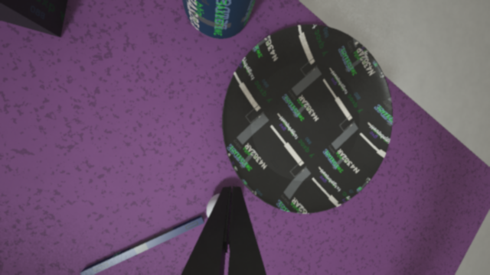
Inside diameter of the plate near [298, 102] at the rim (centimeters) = 22.7
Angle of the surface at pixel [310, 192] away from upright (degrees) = 69
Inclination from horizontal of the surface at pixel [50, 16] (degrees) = 90
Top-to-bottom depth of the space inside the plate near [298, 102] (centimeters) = 1.7
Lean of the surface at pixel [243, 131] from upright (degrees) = 70
